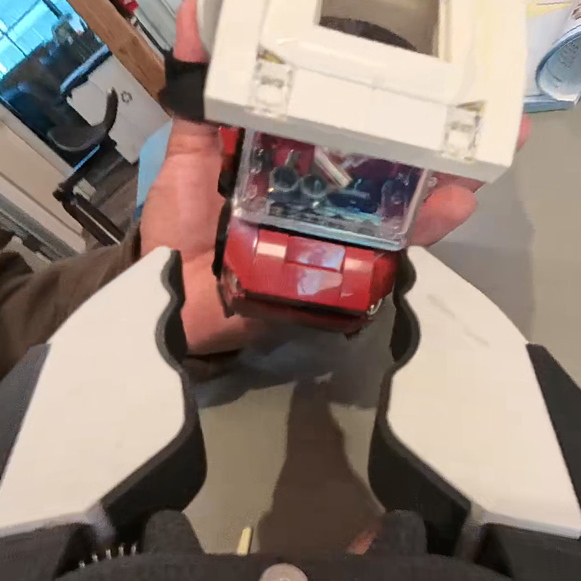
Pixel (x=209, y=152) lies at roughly 20 centimeters from the camera.
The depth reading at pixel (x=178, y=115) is 20 centimeters.
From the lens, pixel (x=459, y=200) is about 15 centimeters away.
